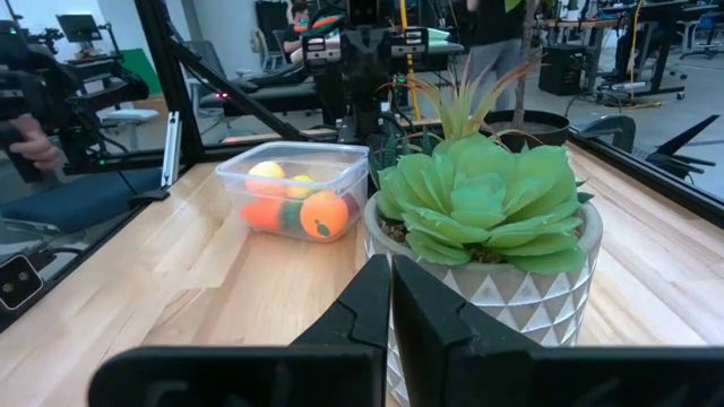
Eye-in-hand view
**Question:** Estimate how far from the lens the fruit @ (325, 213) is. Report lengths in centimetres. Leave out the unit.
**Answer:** 41

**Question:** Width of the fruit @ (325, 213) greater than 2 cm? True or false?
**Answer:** true

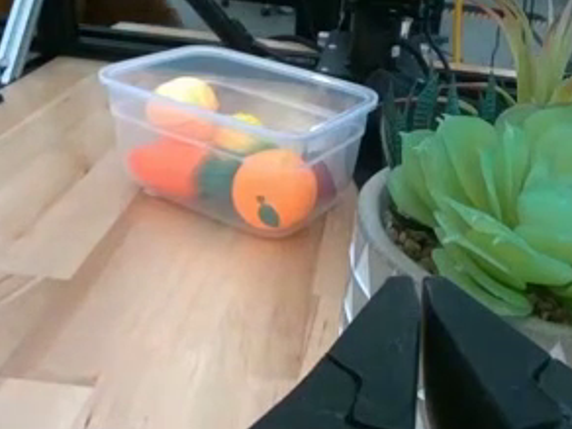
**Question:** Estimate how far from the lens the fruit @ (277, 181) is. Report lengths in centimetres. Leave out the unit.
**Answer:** 40

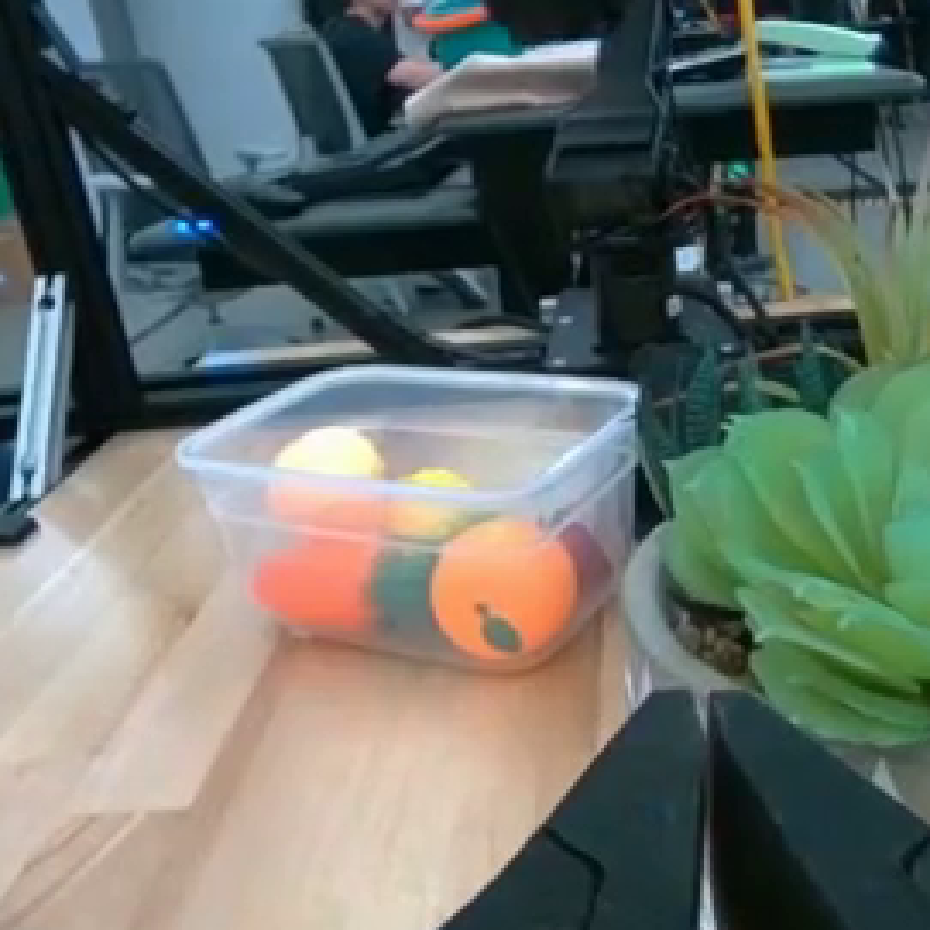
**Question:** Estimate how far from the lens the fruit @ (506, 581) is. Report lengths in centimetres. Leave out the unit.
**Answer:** 41

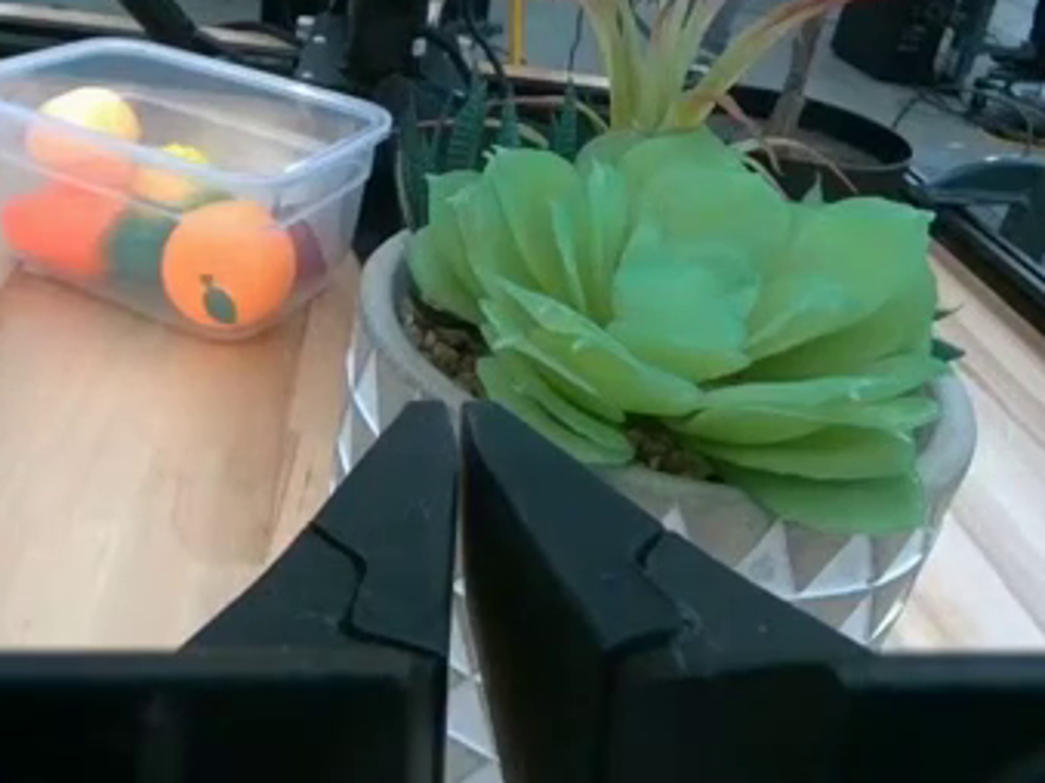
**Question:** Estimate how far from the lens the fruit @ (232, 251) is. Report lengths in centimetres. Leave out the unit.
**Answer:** 40

